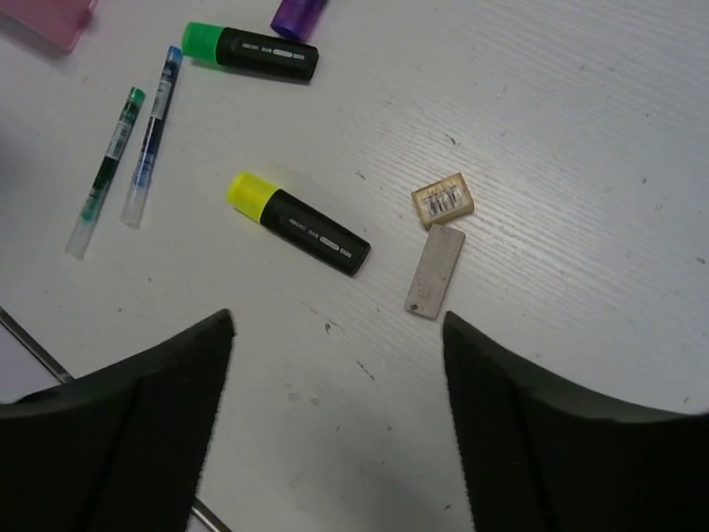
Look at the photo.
Input: How far the fingers are from the pink tray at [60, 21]? Report lengths in centimetres.
Output: About 38.5 centimetres straight-line.
